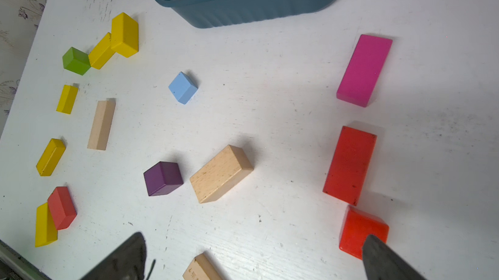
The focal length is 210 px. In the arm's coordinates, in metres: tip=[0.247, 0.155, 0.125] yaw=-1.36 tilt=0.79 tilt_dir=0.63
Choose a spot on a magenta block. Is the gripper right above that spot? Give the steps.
Magenta block: at (372, 48)
Spot straight below the gripper: (301, 213)
Gap right in the picture ≈ 0.075 m
Gap up in the picture ≈ 0.141 m
Picture right, in the arm's axes = (cos(yaw), sin(yaw)) = (cos(-1.36), sin(-1.36)) = (0.209, -0.978)
Picture up, in the arm's axes = (-sin(yaw), cos(yaw)) = (0.978, 0.209)
Move = gap right · picture right + gap up · picture up = 0.075 · (0.209, -0.978) + 0.141 · (0.978, 0.209) = (0.154, -0.044) m
Goal = tip + move = (0.247, 0.155) + (0.154, -0.044) = (0.401, 0.111) m
Distance to move = √(0.154² + (-0.044)²) = 0.160 m
Lined up (within 0.02 m)? 0.160 ≥ 0.02, so no
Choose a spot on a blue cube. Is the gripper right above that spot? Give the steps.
Blue cube: at (183, 88)
Spot straight below the gripper: (301, 213)
Gap right in the picture ≈ -0.145 m
Gap up in the picture ≈ 0.138 m
Picture right, in the arm's axes = (cos(yaw), sin(yaw)) = (cos(-1.36), sin(-1.36)) = (0.209, -0.978)
Picture up, in the arm's axes = (-sin(yaw), cos(yaw)) = (0.978, 0.209)
Move = gap right · picture right + gap up · picture up = -0.145 · (0.209, -0.978) + 0.138 · (0.978, 0.209) = (0.105, 0.171) m
Goal = tip + move = (0.247, 0.155) + (0.105, 0.171) = (0.352, 0.326) m
Distance to move = √(0.105² + 0.171²) = 0.201 m
Lined up (within 0.02 m)? 0.201 ≥ 0.02, so no
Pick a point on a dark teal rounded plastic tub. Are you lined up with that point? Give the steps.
Dark teal rounded plastic tub: at (211, 5)
Spot straight below the gripper: (301, 213)
Gap right in the picture ≈ -0.084 m
Gap up in the picture ≈ 0.212 m
Picture right, in the arm's axes = (cos(yaw), sin(yaw)) = (cos(-1.36), sin(-1.36)) = (0.209, -0.978)
Picture up, in the arm's axes = (-sin(yaw), cos(yaw)) = (0.978, 0.209)
Move = gap right · picture right + gap up · picture up = -0.084 · (0.209, -0.978) + 0.212 · (0.978, 0.209) = (0.190, 0.126) m
Goal = tip + move = (0.247, 0.155) + (0.190, 0.126) = (0.437, 0.281) m
Distance to move = √(0.190² + 0.126²) = 0.228 m
Lined up (within 0.02 m)? 0.228 ≥ 0.02, so no
